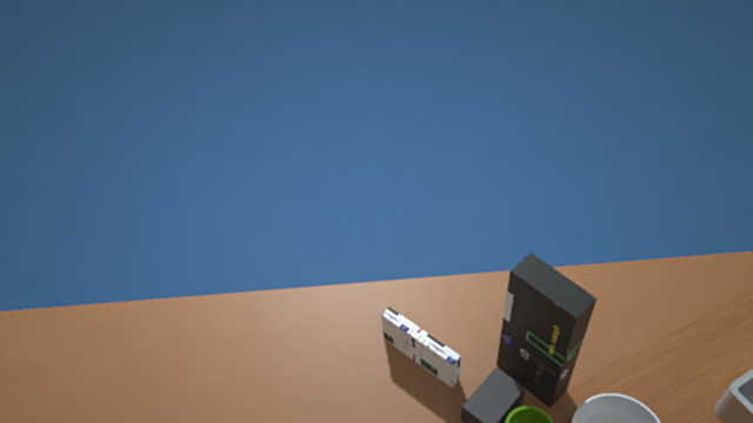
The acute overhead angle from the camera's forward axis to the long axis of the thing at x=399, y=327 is 45 degrees.
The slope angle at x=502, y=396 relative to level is 0 degrees.
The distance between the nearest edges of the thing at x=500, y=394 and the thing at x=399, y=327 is 0.036 metres.
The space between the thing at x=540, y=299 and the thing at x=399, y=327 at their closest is 0.054 metres.
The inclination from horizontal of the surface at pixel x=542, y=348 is 90 degrees.
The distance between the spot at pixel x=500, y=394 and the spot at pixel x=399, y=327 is 0.153 metres.
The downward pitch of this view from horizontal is 49 degrees.
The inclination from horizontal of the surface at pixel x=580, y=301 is 0 degrees.
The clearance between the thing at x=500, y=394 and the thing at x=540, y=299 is 0.017 metres.
